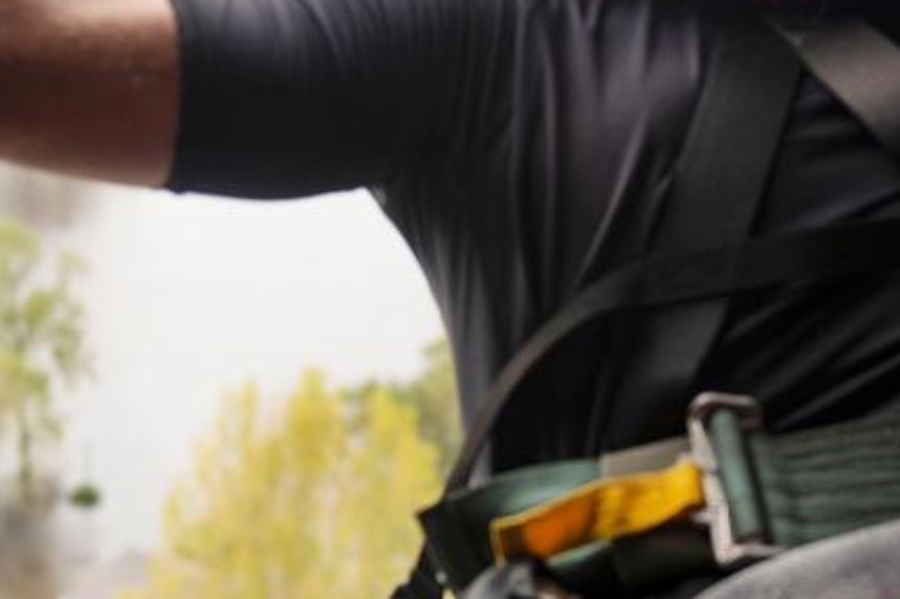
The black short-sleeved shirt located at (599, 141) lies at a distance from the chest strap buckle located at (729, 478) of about 0.20 metres.
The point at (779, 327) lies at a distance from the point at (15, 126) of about 0.42 metres.
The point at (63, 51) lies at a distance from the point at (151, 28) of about 0.05 metres.
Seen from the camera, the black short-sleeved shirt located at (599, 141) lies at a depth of 1.53 metres.
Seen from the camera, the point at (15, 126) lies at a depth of 1.47 metres.
